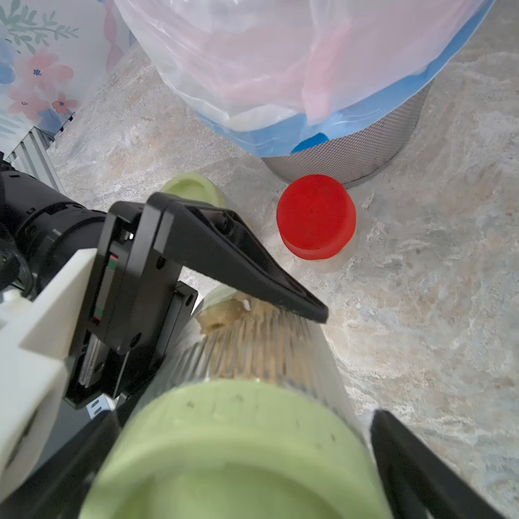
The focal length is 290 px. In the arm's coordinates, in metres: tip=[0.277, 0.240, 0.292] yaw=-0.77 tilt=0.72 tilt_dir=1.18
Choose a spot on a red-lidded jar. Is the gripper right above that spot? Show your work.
Red-lidded jar: at (315, 215)
Going straight down, the gripper lands at: (322, 349)
Offset right in the image ≈ 0.010 m (measured parallel to the ground, though from here the point appears left of the landing spot)
Offset up in the image ≈ 0.117 m
Image right, in the arm's axes = (cos(yaw), sin(yaw)) = (cos(-0.77), sin(-0.77)) = (0.718, -0.696)
Image up, in the arm's axes = (-sin(yaw), cos(yaw)) = (0.696, 0.718)
Move = offset right × image right + offset up × image up = 0.010 × (0.718, -0.696) + 0.117 × (0.696, 0.718) = (0.089, 0.077) m
New position = tip + move = (0.277, 0.240) + (0.089, 0.077) = (0.366, 0.317) m
Length of the move = √(0.089² + 0.077²) = 0.118 m
Lined up (within 0.02 m)? 0.118 ≥ 0.02, so no
